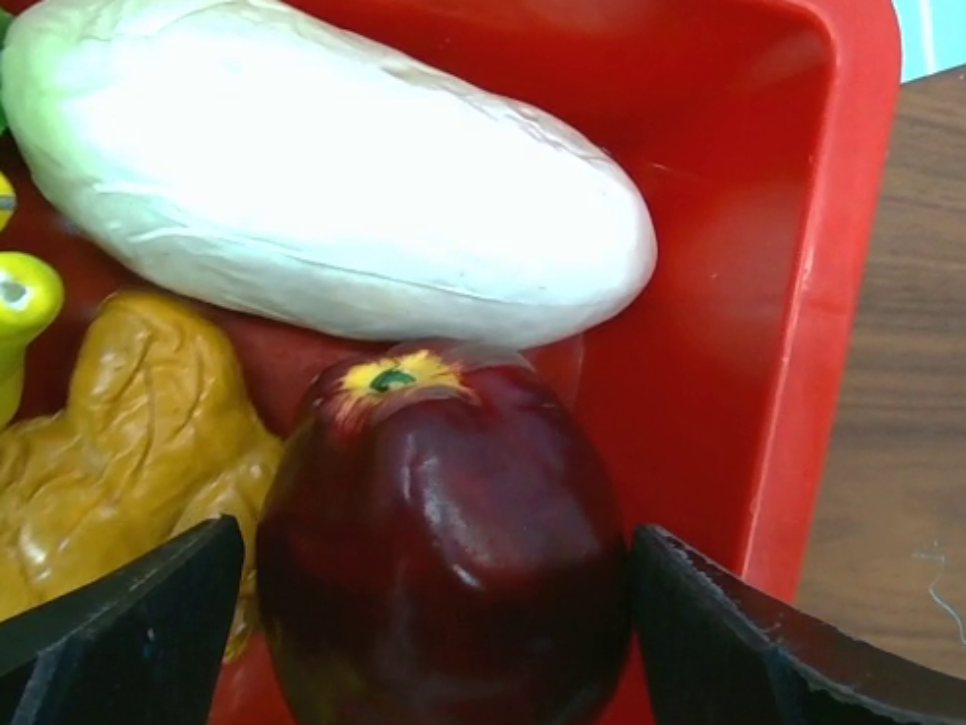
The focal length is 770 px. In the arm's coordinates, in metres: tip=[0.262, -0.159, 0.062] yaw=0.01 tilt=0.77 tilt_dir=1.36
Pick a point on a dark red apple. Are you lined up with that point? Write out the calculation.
Dark red apple: at (442, 570)
Where the gripper would land if lowered vertically: (431, 545)
Error right in the image ≈ -0.004 m
Error up in the image ≈ 0.005 m, after correcting for the viewing angle (in raw pixels, the point is below the landing spot)
Image right, in the arm's axes = (cos(yaw), sin(yaw)) = (cos(0.01), sin(0.01)) = (1.000, 0.010)
Image up, in the arm's axes = (-sin(yaw), cos(yaw)) = (-0.010, 1.000)
Move = error right · image right + error up · image up = -0.004 · (1.000, 0.010) + 0.005 · (-0.010, 1.000) = (-0.004, 0.005) m
Target = tip + move = (0.262, -0.159) + (-0.004, 0.005) = (0.258, -0.154) m
Length of the move = √((-0.004)² + 0.005²) = 0.006 m
Lined up (within 0.02 m)? 0.006 < 0.02, so yes
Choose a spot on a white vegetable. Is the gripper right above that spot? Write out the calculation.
White vegetable: at (324, 158)
Where the gripper would land if lowered vertically: (431, 545)
Error right in the image ≈ -0.020 m
Error up in the image ≈ 0.070 m
Image right, in the arm's axes = (cos(yaw), sin(yaw)) = (cos(0.01), sin(0.01)) = (1.000, 0.010)
Image up, in the arm's axes = (-sin(yaw), cos(yaw)) = (-0.010, 1.000)
Move = error right · image right + error up · image up = -0.020 · (1.000, 0.010) + 0.070 · (-0.010, 1.000) = (-0.021, 0.070) m
Target = tip + move = (0.262, -0.159) + (-0.021, 0.070) = (0.241, -0.089) m
Length of the move = √((-0.021)² + 0.070²) = 0.073 m
Lined up (within 0.02 m)? 0.073 ≥ 0.02, so no
